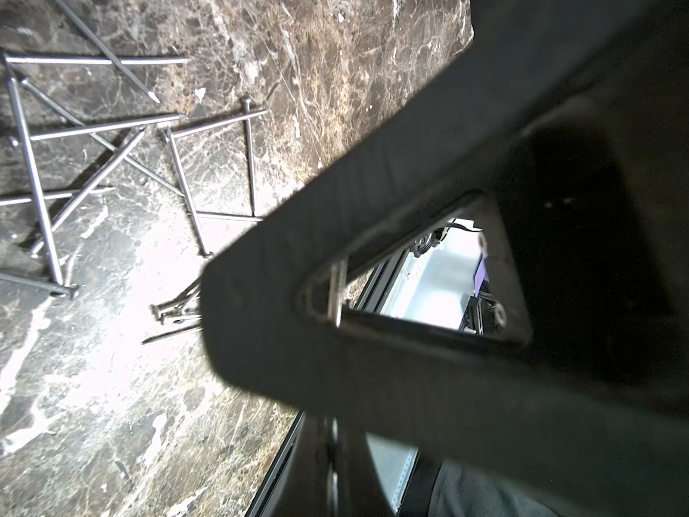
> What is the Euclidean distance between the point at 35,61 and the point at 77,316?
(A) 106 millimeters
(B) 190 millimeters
A
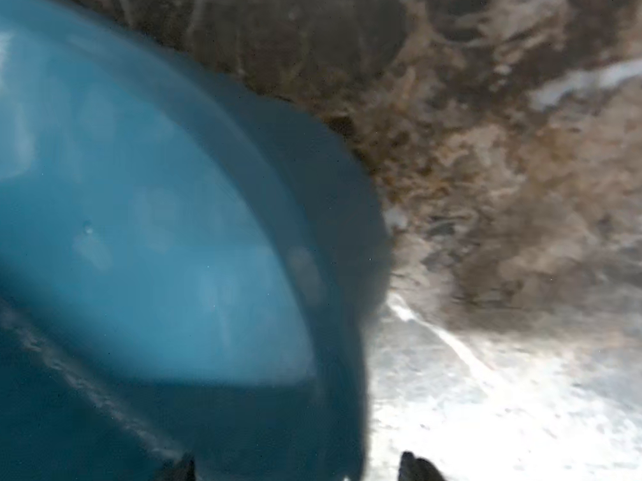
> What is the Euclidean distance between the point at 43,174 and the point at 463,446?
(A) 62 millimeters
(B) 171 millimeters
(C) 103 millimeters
B
